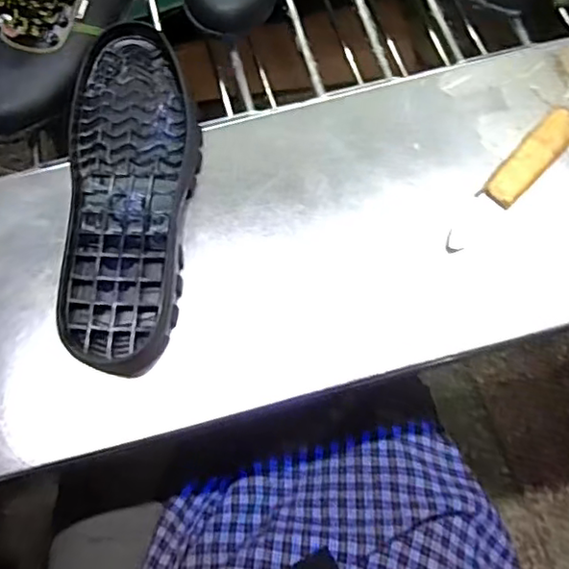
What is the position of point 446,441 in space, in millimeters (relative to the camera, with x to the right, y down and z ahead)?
(149, 140, 663)

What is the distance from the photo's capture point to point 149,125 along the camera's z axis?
0.521m

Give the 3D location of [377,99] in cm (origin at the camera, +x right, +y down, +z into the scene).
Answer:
(8.1, -16.8, 54.1)

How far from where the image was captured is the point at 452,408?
1177 millimetres

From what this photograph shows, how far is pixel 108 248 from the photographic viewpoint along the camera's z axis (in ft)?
1.580

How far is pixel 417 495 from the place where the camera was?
1.988 ft

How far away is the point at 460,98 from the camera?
550 millimetres

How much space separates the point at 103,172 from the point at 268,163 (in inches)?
5.61

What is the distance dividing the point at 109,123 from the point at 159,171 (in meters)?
0.068

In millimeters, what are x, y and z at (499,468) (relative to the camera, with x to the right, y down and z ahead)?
(349, 289, 1183)

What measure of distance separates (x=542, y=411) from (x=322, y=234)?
837mm

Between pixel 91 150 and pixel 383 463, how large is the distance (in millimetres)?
388

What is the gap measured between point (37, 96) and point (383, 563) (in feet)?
1.631

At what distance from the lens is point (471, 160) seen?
53.1cm

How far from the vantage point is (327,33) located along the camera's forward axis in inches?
36.63

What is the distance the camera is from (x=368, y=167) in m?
0.527

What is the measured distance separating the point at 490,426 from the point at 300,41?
2.708 feet

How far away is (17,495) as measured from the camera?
107.9 centimetres
